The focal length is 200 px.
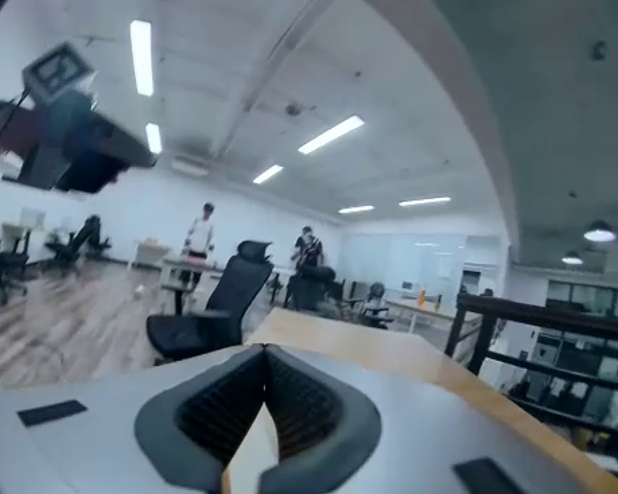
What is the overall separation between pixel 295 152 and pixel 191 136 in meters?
2.578

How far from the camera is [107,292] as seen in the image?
2.035m

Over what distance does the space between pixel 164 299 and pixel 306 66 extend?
417.3cm

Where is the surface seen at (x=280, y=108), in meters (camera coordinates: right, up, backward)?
(-0.433, 2.543, -3.241)

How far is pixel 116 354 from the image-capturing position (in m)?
1.056

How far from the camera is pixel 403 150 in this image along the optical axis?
406.6 centimetres

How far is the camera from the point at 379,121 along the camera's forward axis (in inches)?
132.28

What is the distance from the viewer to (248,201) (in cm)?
571.2

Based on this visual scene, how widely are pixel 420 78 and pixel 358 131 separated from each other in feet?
5.235

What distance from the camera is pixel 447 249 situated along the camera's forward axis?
4878 mm

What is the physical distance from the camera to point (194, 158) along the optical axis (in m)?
4.390

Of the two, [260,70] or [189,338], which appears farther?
[260,70]

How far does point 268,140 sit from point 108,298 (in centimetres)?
444.8

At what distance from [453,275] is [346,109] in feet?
14.617

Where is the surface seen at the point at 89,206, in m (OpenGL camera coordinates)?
(-5.546, 1.054, -3.279)

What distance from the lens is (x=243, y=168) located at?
18.191 feet

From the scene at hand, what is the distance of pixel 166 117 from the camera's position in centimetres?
308.3

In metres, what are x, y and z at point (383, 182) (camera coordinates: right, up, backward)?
(2.176, 1.841, -5.696)

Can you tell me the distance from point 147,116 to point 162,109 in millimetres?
529

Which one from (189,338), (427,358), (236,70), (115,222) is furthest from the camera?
(115,222)

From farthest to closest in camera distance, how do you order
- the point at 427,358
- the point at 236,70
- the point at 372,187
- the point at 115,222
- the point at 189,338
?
the point at 372,187, the point at 115,222, the point at 236,70, the point at 189,338, the point at 427,358

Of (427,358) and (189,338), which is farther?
(189,338)
